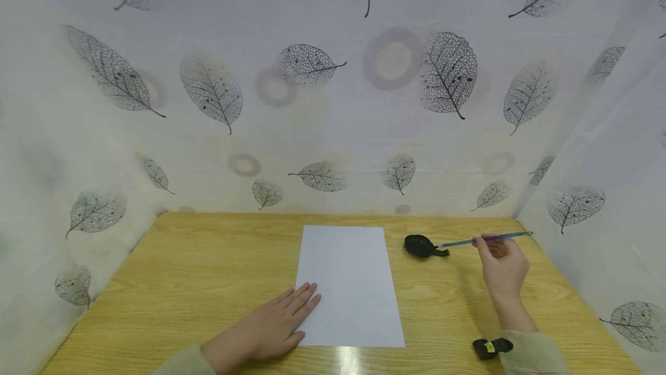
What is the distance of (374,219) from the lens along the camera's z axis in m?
0.674

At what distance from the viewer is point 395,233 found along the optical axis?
2.094 ft

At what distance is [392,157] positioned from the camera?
0.554m

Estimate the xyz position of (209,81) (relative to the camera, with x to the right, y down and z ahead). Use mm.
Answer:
(-217, -205, 431)

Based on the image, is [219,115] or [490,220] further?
[490,220]

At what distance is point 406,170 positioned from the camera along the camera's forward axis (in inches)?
22.94

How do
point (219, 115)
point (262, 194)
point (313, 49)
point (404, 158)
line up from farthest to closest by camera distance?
1. point (262, 194)
2. point (404, 158)
3. point (219, 115)
4. point (313, 49)

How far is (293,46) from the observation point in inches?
15.66

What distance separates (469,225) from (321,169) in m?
0.445

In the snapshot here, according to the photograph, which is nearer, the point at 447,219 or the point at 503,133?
the point at 503,133

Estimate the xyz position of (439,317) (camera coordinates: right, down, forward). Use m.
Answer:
(0.207, 0.281, 0.480)

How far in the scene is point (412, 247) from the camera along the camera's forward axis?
59.2 centimetres

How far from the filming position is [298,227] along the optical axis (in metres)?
0.644

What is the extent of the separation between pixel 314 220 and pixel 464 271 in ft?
1.259

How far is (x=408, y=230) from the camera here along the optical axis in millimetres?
649

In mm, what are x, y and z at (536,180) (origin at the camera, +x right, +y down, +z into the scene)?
(540, -20, 654)

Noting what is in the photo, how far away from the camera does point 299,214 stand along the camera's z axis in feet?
2.175

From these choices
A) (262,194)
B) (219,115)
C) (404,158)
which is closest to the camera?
(219,115)

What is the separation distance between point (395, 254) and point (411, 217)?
14.7 centimetres

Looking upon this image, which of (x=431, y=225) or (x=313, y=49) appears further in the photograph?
(x=431, y=225)

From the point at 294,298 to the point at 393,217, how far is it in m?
0.347

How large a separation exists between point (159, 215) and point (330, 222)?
45.5 cm

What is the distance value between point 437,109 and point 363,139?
155mm
